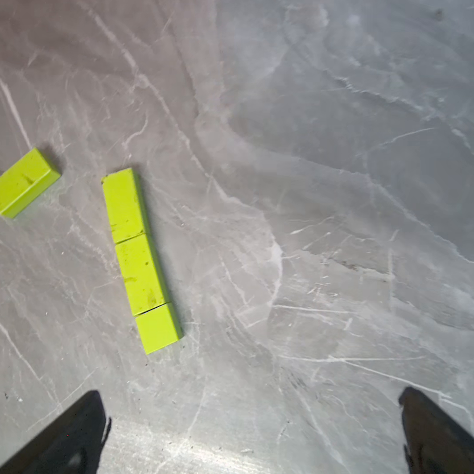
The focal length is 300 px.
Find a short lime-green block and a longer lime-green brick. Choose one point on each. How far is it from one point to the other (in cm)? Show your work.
Short lime-green block: pixel (32, 174), depth ≈ 28.3 cm
Longer lime-green brick: pixel (136, 256), depth ≈ 26.3 cm
Offset in the image plane ≈ 12.8 cm
Depth offset = 28.3 - 26.3 = 2.0 cm
Distance = √(offset in the image plane² + depth offset²) = √(12.8² + 2.0²) = 13.0 cm
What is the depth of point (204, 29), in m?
0.317
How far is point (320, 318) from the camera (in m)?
0.259
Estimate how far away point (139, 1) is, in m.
0.328
